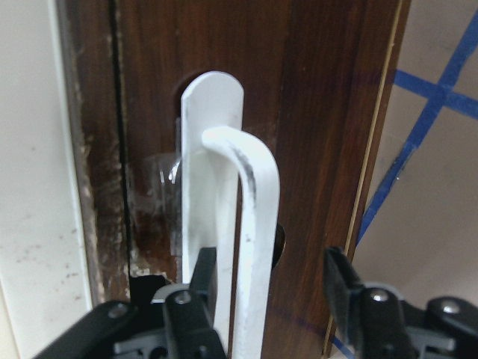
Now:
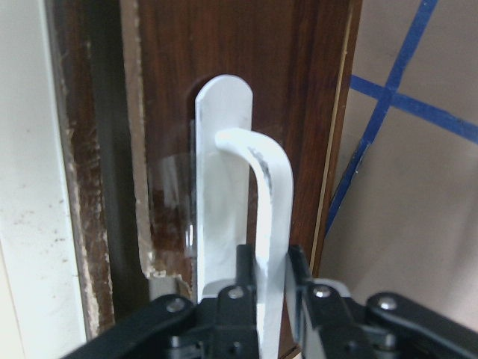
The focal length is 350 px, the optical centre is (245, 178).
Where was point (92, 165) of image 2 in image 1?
[113, 188]
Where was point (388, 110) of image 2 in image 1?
[440, 111]
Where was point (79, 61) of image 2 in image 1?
[97, 60]
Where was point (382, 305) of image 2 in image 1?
on the gripper
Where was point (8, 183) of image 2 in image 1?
[9, 214]
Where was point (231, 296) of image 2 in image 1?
on the gripper
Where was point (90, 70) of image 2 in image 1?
[111, 71]
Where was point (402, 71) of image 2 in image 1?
[461, 67]
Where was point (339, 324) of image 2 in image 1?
on the gripper
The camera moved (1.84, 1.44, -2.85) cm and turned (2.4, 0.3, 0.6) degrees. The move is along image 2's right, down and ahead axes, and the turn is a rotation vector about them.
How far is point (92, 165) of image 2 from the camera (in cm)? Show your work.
Match in image 1: (113, 188)
Lens distortion: small
Without the rotation = (113, 188) rotated by (-2.4, -0.3, -0.6) degrees = (111, 204)
Parallax in y = 204 − 165 = 39 px
Pixels from centre = 204 − 178 = 26 px
Depth = (focal length × move down − pixels from centre × move ahead) / parallax = (350 × 1.44 − 26 × (-2.85)) / 39 = (504 − (-74.1)) / 39 = 578.1 / 39 = 14.8 cm
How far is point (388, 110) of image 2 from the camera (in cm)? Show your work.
Match in image 1: (440, 111)
Lens distortion: small
Without the rotation = (440, 111) rotated by (-2.4, -0.3, -0.6) degrees = (436, 124)
Parallax in x = 436 − 388 = 48 px
Pixels from centre = 436 − 245 = 191 px
Depth = (focal length × move right − pixels from centre × move ahead) / parallax = (350 × 1.84 − 191 × (-2.85)) / 48 = (644 − (-544.35)) / 48 = 1188.35 / 48 = 24.8 cm
